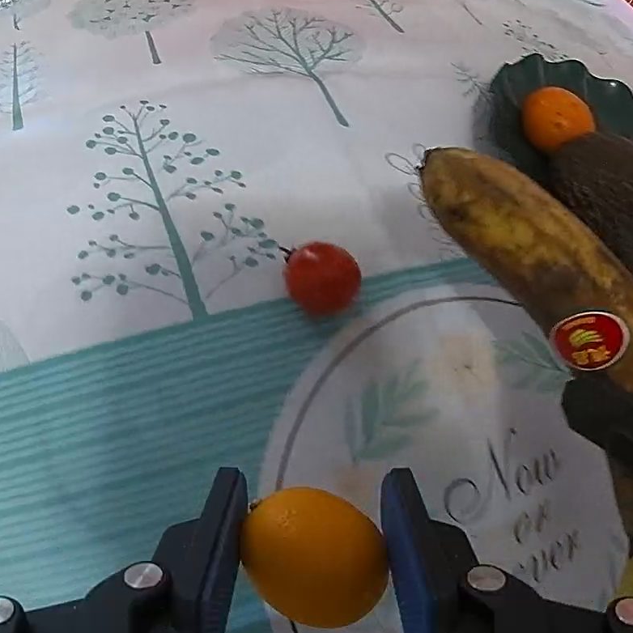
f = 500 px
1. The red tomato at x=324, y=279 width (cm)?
2.9 centimeters.
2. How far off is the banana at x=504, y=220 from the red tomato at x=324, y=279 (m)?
0.072 meters.
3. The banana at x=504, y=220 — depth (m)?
0.131 meters.
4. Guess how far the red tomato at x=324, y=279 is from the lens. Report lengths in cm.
18.2 centimeters.
